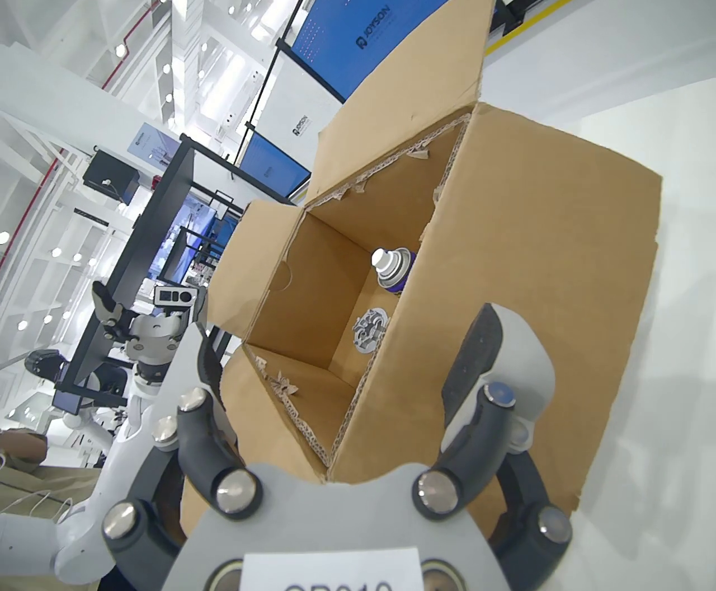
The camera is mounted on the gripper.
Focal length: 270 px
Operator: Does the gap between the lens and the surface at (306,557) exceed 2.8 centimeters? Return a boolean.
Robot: True
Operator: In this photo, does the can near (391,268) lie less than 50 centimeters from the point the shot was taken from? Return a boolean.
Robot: True
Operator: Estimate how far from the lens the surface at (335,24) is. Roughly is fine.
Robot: 197 centimeters.
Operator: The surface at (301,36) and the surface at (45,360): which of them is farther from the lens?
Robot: The surface at (301,36).
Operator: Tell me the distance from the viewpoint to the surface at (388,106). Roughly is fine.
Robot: 24 centimeters.
